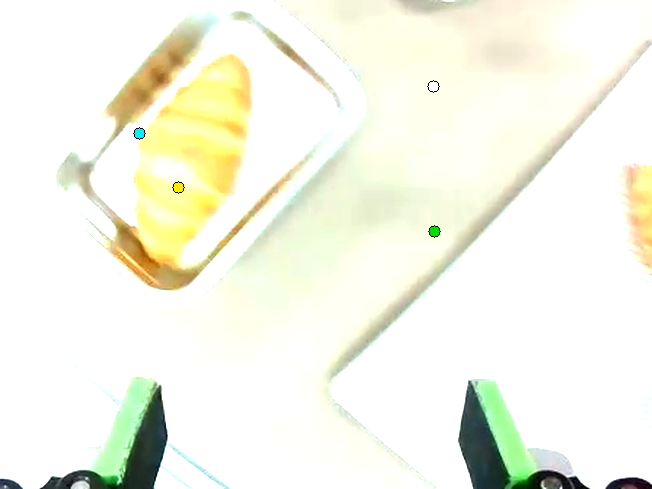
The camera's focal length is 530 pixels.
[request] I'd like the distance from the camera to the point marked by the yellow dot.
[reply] 12.7 inches
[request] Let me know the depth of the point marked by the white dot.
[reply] 14.6 inches
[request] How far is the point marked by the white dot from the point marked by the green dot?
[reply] 4.2 inches
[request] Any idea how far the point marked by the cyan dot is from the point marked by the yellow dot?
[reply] 2.5 inches
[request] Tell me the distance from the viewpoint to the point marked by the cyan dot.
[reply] 13.9 inches
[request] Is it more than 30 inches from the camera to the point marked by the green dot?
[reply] no
